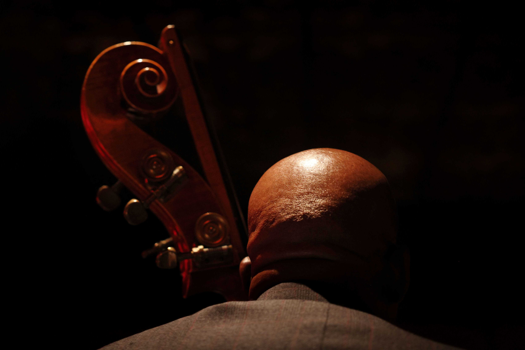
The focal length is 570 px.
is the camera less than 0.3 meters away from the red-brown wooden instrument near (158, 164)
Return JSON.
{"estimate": false}
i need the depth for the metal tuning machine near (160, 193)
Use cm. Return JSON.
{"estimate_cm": 63.8}
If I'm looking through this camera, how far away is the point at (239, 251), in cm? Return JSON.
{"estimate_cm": 64.8}
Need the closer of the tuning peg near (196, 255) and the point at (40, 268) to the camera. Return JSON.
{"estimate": "tuning peg near (196, 255)"}
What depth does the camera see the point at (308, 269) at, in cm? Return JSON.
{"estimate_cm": 46.3}
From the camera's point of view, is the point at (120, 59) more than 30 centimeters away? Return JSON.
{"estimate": true}
